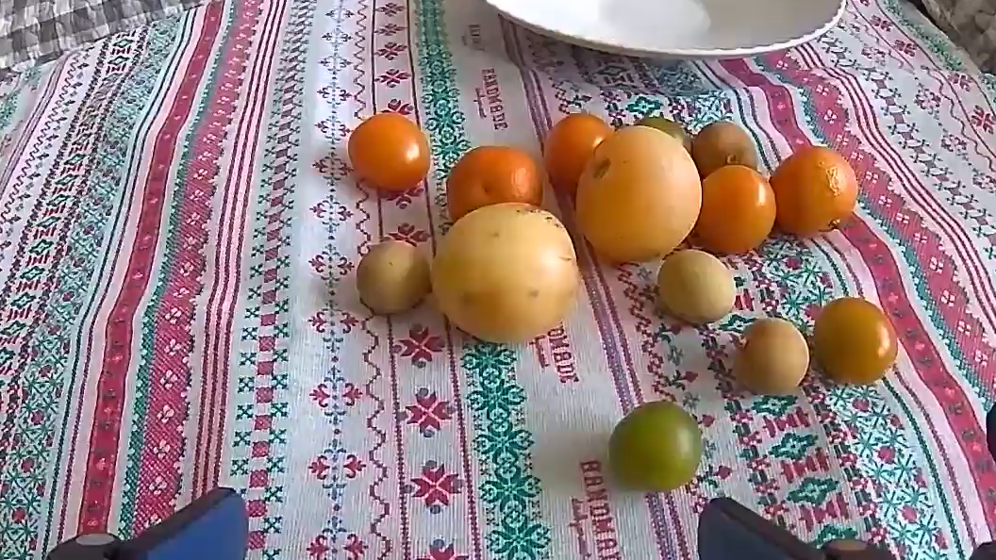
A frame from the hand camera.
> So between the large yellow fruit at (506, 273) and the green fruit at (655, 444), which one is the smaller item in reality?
the green fruit
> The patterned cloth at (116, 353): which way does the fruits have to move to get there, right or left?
left
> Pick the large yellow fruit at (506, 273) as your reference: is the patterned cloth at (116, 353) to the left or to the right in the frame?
left
